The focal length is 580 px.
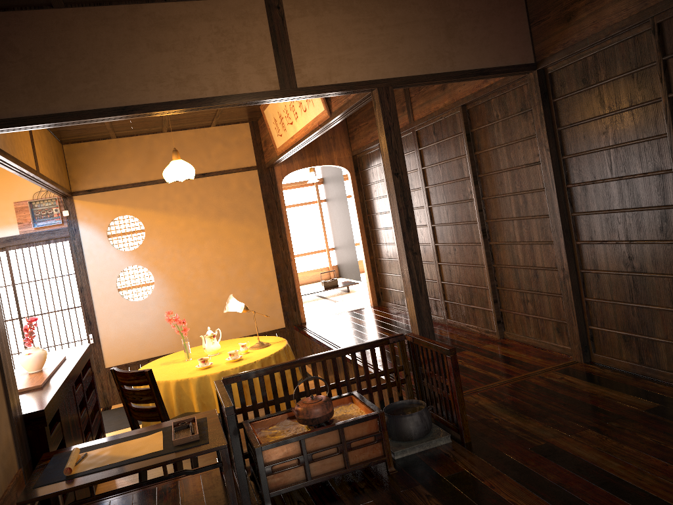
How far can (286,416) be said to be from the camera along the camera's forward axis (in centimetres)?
307

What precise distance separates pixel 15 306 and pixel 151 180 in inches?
123

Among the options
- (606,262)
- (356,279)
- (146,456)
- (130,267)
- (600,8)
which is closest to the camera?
(146,456)

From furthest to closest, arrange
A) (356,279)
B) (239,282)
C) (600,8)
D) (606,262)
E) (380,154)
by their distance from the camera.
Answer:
(356,279), (239,282), (380,154), (606,262), (600,8)

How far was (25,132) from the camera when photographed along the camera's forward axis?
459 centimetres

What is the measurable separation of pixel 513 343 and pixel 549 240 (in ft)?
3.32

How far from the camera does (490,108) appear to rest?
15.1 ft

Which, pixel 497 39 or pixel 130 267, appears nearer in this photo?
pixel 497 39

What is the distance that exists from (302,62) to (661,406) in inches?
107

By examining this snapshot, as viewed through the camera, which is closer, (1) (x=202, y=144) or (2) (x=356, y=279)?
(1) (x=202, y=144)

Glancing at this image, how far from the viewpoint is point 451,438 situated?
310cm

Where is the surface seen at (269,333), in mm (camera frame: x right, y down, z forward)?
(-830, 1212, 7251)

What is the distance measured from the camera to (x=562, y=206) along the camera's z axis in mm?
3932

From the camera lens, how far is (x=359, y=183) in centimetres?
763

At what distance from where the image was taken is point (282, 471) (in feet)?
8.81

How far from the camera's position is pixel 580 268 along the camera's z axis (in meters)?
3.91

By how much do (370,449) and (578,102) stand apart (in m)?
2.47

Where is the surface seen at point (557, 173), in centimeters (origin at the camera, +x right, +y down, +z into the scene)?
(149, -42, 392)

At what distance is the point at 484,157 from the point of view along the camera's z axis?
15.8ft

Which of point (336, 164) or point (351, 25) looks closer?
point (351, 25)

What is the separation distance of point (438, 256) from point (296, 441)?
339 cm

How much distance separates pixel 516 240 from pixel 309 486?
262cm

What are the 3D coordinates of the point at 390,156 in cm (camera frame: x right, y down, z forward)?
(33, -49, 357)
